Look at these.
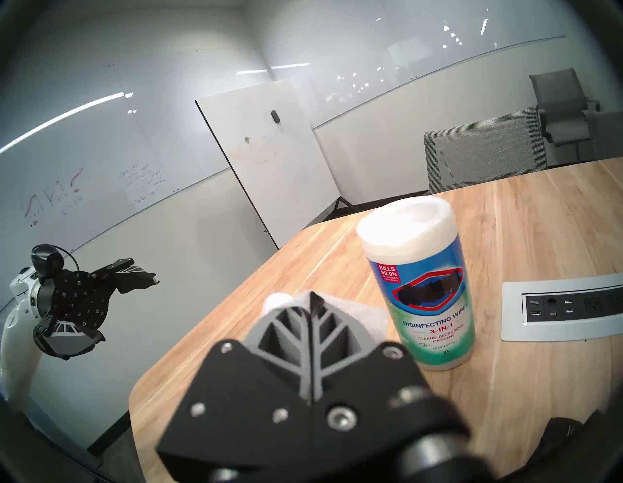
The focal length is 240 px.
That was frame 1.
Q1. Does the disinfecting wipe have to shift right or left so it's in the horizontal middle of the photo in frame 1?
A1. left

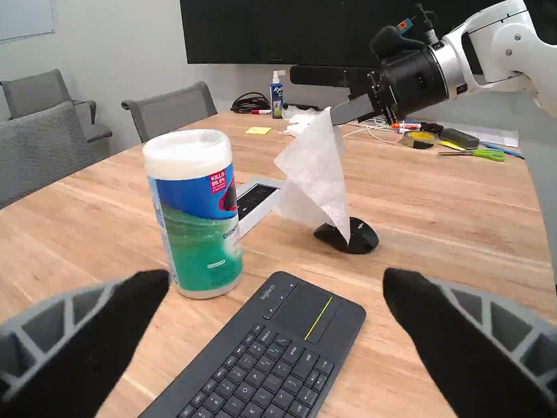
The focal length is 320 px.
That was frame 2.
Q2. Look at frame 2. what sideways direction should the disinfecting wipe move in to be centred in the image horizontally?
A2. right

